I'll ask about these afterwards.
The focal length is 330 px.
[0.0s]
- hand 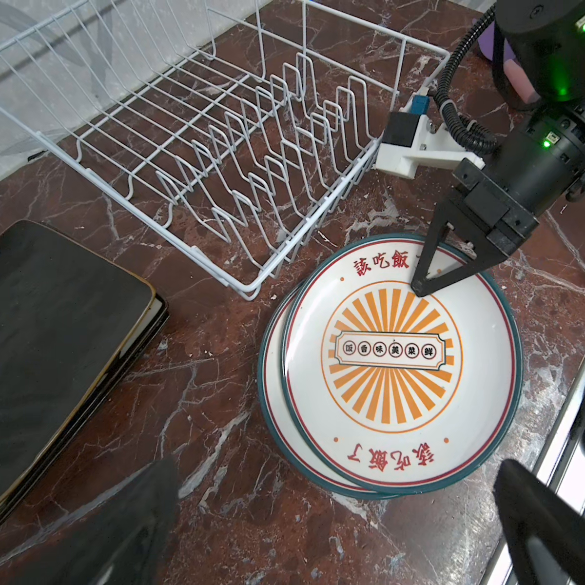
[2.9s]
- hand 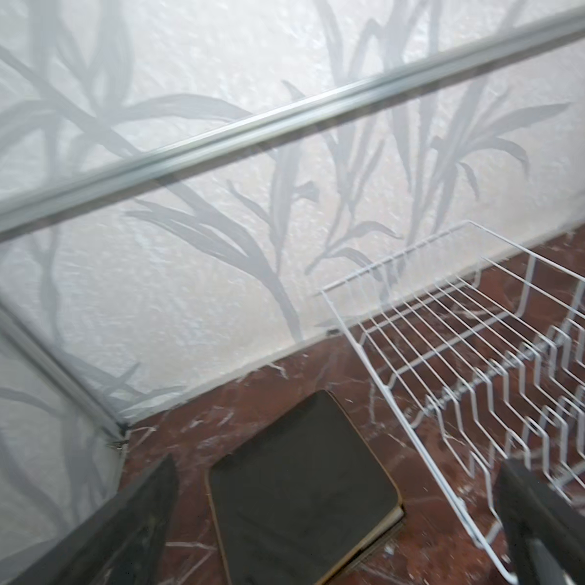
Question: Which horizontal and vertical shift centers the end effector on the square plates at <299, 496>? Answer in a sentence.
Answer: Move 4.1 centimetres left and 30.7 centimetres down to align with the square plates at <299, 496>.

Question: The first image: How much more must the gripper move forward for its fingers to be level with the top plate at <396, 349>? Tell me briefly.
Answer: The top plate at <396, 349>: 18.0 centimetres.

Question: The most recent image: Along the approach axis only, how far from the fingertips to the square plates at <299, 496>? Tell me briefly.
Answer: Approx. 19.6 centimetres.

